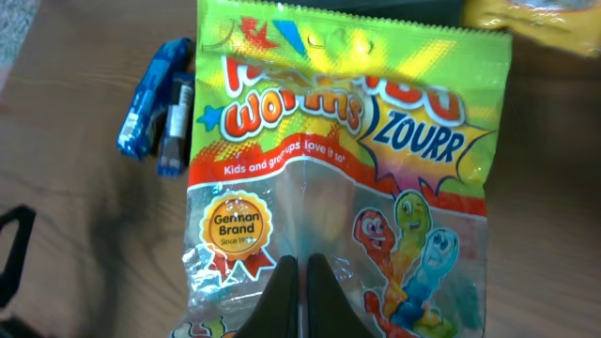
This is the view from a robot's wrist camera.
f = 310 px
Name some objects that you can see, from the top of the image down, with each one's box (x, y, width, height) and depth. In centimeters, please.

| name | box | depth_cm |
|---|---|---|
| blue wrapped candy bar | [116, 38, 76, 122] | 39.2 |
| blue wrapped candy bar | [157, 73, 37, 104] | 37.4 |

